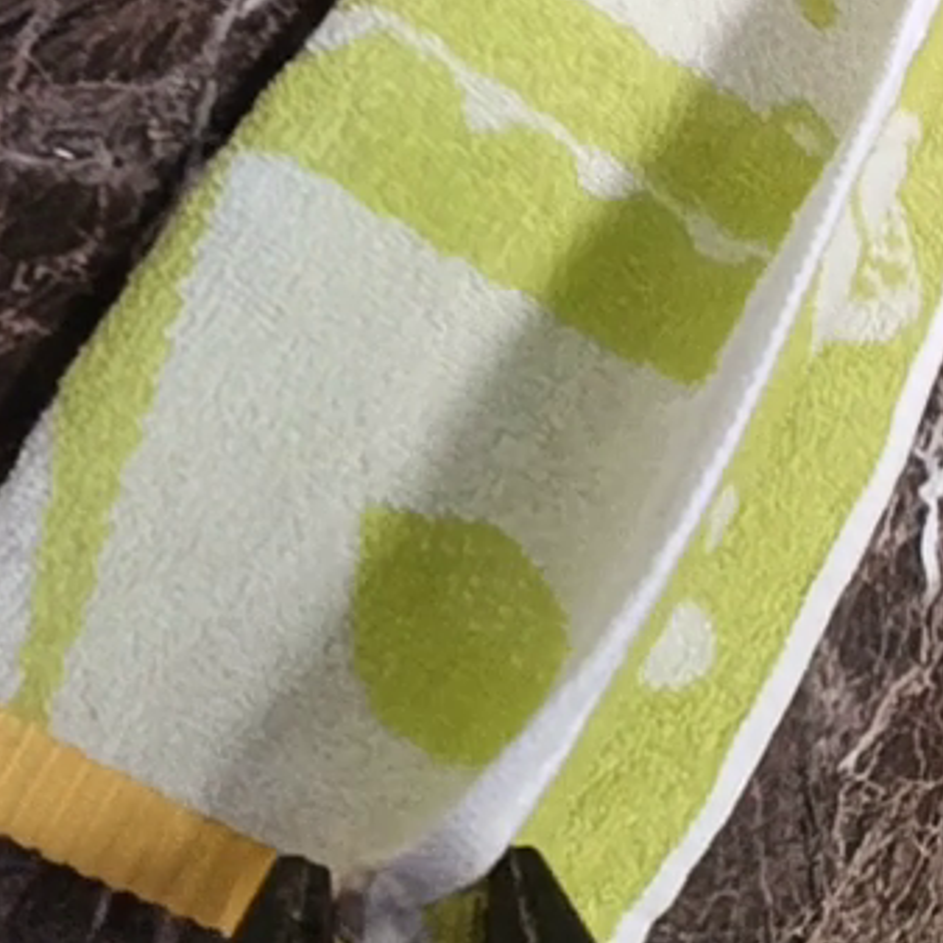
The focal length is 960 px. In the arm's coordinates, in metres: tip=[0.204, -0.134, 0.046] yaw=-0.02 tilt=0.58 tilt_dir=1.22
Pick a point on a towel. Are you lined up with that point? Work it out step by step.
Towel: pixel (431, 525)
Spot straight below the gripper: (360, 805)
Gap right in the picture ~ 0.010 m
Gap up in the picture ~ 0.039 m
Picture right, in the arm's axes = (cos(yaw), sin(yaw)) = (cos(-0.02), sin(-0.02)) = (1.000, -0.020)
Picture up, in the arm's axes = (-sin(yaw), cos(yaw)) = (0.020, 1.000)
Move = gap right * picture right + gap up * picture up = 0.010 * (1.000, -0.020) + 0.039 * (0.020, 1.000) = (0.011, 0.039) m
Target = tip + move = (0.204, -0.134) + (0.011, 0.039) = (0.215, -0.095) m
Length of the move = sqrt(0.011**2 + 0.039**2) = 0.041 m
Lined up (within 0.02 m)? 0.041 >= 0.02, so no
